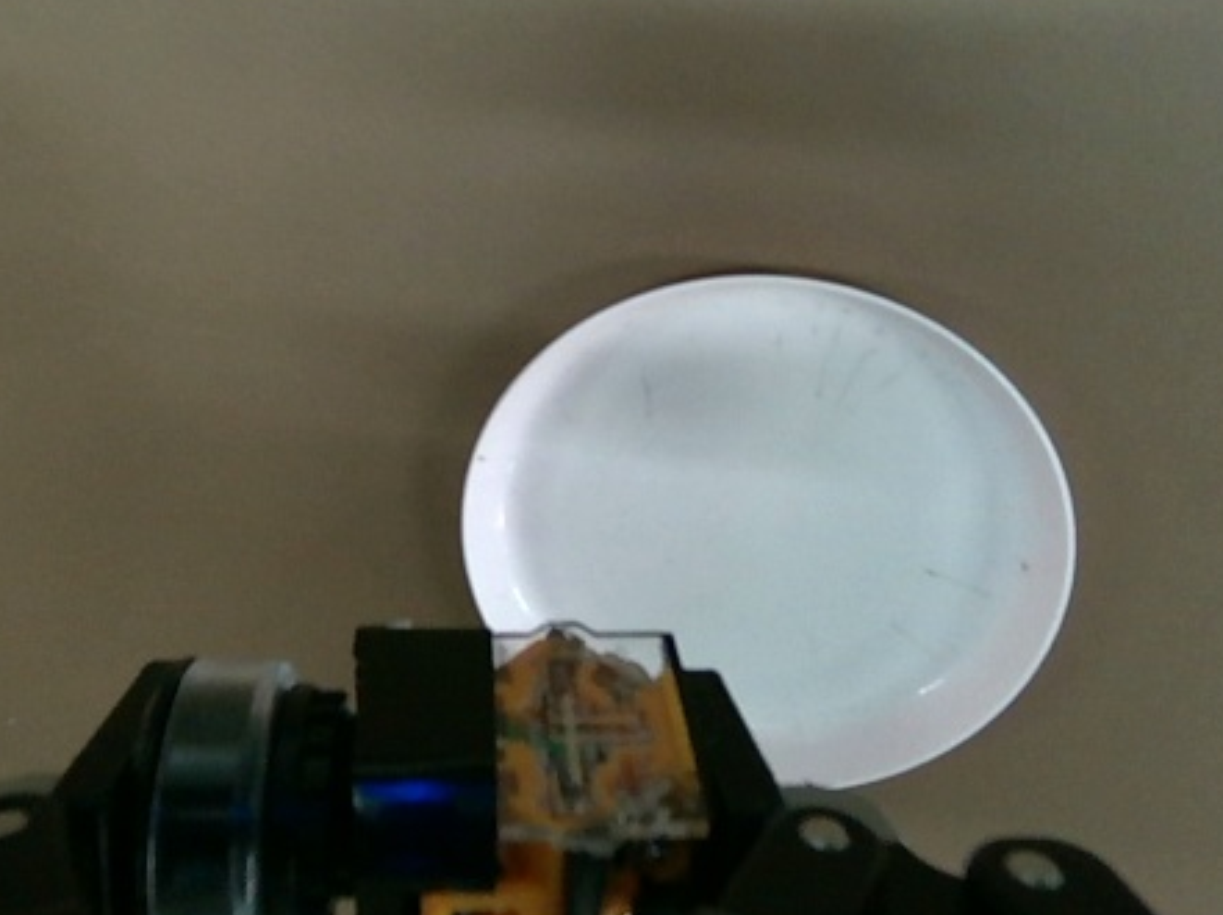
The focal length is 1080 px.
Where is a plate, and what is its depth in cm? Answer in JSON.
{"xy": [780, 472], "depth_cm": 33.4}
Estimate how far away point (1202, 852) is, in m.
0.35
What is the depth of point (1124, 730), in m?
0.34
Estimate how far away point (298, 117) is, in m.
0.33
